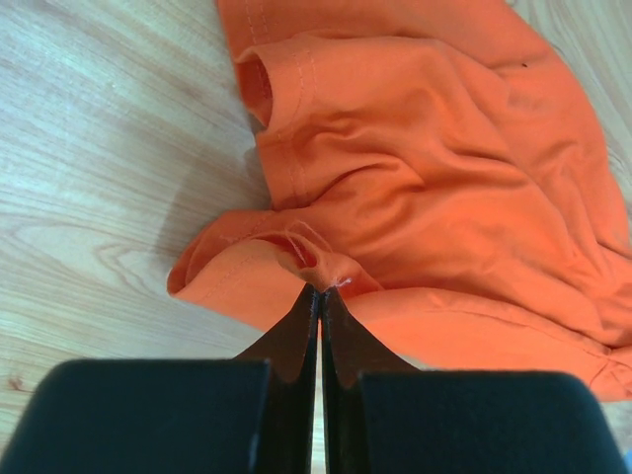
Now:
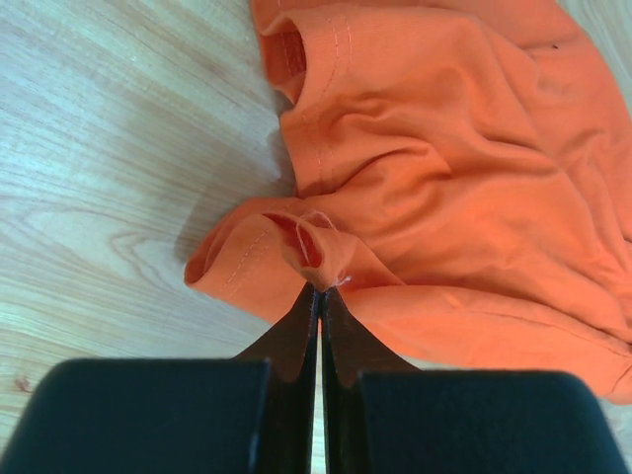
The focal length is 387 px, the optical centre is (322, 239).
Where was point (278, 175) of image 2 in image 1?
[255, 189]
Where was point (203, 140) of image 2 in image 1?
[183, 158]
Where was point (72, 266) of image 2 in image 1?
[60, 275]
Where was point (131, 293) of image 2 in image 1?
[117, 300]
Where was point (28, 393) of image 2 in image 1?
[23, 392]
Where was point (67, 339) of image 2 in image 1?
[57, 342]
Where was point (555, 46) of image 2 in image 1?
[524, 65]
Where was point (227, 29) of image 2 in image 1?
[203, 55]
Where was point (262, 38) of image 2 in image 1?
[236, 64]
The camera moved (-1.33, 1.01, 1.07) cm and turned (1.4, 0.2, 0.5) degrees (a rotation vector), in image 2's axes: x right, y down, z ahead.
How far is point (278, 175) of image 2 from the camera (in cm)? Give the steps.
Same point in image 1: (255, 189)
Lens distortion: small
Without the rotation = (255, 189) rotated by (-1.4, -0.2, -0.5) degrees = (253, 199)
Parallax in x = 253 - 278 = -25 px
Pixels from centre = 253 - 322 = -69 px
Depth = (focal length × move right - pixels from centre × move ahead) / parallax = (387 × (-1.33) - (-69) × 1.07) / (-25) = (-514.71 - (-73.83)) / (-25) = -440.88 / (-25) = 17.6 cm
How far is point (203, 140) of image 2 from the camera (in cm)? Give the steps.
Same point in image 1: (183, 158)
Lens distortion: small
Without the rotation = (183, 158) rotated by (-1.4, -0.2, -0.5) degrees = (181, 169)
Parallax in y = 169 - 140 = 29 px
Pixels from centre = 169 - 239 = -70 px
Depth = (focal length × move down - pixels from centre × move ahead) / parallax = (387 × 1.01 - (-70) × 1.07) / 29 = (390.87 - (-74.9)) / 29 = 465.77 / 29 = 16.1 cm
